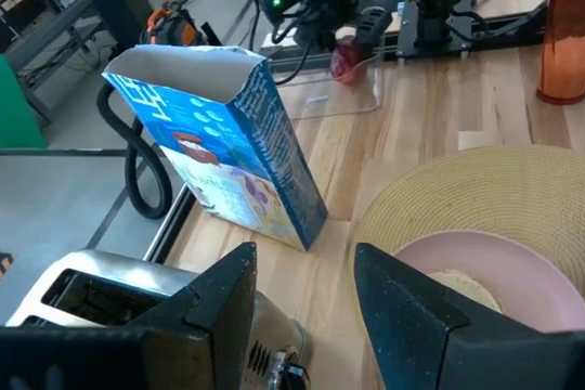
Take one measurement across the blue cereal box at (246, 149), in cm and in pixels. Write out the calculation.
Real size ≈ 29.4 cm
Opposite edges: (169, 46), (313, 238)
Size in the image = √((313 − 169)² + (238 − 46)²) = 240 px
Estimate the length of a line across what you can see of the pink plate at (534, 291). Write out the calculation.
Real size ≈ 6.0 cm
Opposite edges: (494, 295), (519, 245)
Size in the image = √((519 − 494)² + (295 − 245)²) = 56 px
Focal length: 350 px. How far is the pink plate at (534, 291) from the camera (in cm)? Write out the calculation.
Depth = focal length × real size ÷ size in the image = 350 × 6.0 ÷ 56 = 37.5 cm
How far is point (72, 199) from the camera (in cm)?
240.2
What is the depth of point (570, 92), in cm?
49.3
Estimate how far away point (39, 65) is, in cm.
332.6
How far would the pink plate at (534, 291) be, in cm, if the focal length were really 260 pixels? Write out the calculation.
Depth = focal length × real size ÷ size in the image = 260 × 6.0 ÷ 56 = 27.9 cm
